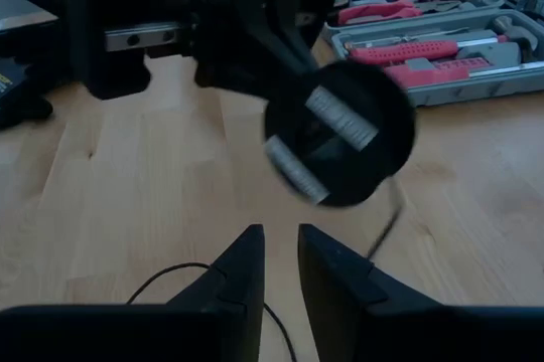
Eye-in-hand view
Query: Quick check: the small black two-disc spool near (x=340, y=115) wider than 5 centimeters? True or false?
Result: True.
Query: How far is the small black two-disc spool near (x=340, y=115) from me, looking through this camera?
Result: About 14.7 centimeters.
